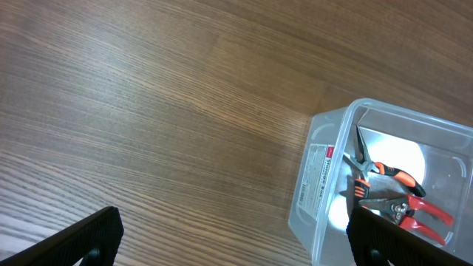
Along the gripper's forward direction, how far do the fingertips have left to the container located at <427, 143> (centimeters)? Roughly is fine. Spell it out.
Twenty-five centimetres

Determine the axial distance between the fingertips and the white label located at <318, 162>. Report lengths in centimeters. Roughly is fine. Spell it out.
Sixteen centimetres

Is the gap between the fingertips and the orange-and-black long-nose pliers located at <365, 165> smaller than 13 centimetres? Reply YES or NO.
NO

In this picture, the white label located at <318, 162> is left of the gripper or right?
Right

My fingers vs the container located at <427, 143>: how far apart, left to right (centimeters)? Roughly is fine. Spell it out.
Right by twenty-nine centimetres

